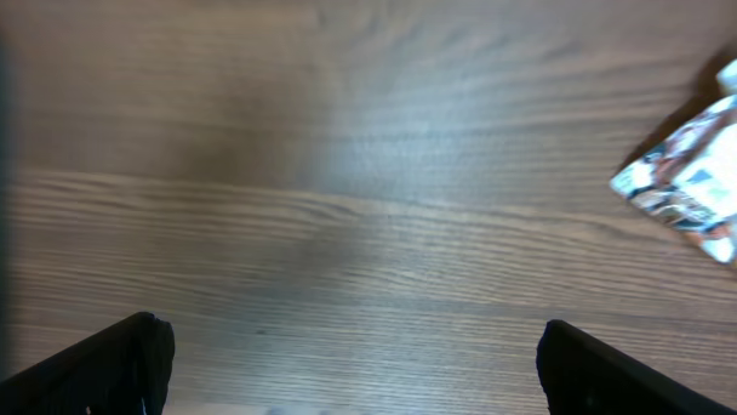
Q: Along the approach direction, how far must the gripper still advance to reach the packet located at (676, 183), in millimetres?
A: 175
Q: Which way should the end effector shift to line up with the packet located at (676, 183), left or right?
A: right
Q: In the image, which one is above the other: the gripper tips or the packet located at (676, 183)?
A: the packet located at (676, 183)
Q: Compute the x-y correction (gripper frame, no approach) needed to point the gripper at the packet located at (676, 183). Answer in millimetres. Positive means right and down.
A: 225, 37
